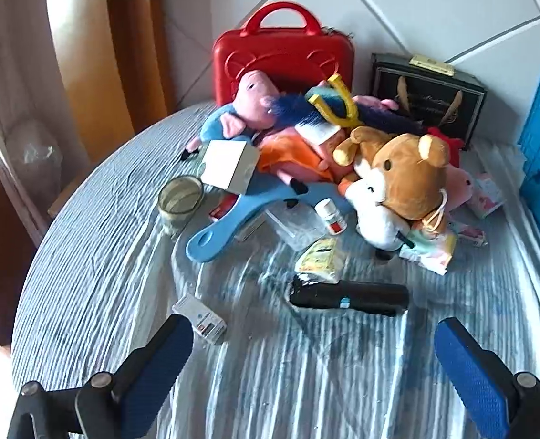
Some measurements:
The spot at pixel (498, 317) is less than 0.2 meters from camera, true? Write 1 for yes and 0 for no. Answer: 0
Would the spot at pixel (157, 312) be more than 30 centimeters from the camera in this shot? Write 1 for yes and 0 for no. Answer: 1
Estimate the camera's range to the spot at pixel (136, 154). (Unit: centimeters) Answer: 64.6 centimeters
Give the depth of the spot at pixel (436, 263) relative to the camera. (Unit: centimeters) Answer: 35.6 centimeters
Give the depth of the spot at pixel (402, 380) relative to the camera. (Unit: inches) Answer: 10.9 inches
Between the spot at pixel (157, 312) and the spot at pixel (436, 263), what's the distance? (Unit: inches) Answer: 15.3 inches
